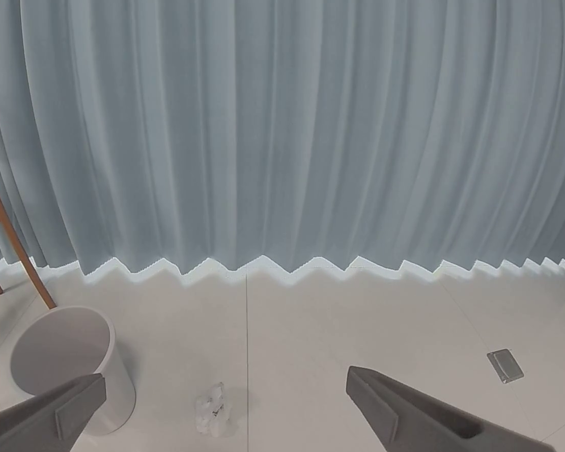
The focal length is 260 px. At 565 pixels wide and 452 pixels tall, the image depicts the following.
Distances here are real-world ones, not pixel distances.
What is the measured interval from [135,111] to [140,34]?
0.231 meters

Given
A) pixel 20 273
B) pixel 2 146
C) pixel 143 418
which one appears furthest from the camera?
pixel 20 273

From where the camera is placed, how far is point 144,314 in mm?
721

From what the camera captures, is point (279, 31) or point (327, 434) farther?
point (279, 31)

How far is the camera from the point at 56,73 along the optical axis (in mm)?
546

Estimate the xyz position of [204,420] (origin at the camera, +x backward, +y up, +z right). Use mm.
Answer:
(-444, -406, -147)

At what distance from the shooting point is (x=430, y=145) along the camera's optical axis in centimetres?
79.4

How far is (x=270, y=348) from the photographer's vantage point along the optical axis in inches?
26.75

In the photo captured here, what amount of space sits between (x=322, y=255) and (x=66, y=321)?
852 mm

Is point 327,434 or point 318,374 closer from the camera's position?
point 327,434

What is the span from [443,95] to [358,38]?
30.7 centimetres

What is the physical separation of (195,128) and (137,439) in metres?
0.833

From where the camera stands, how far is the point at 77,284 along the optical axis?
0.780 metres

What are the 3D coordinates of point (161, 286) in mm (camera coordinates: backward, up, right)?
(-839, -212, -423)

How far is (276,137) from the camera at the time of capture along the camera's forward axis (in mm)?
776

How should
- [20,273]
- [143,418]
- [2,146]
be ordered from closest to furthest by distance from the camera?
[143,418]
[2,146]
[20,273]

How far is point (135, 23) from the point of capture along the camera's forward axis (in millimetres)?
568

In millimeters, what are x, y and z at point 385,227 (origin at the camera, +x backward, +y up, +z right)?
(-945, -1, 373)

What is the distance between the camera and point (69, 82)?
1.942 feet

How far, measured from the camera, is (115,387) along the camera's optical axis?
0.379 metres

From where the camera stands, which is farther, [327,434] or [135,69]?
[135,69]

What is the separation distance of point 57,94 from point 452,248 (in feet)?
4.919

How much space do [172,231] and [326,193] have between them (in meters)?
0.520
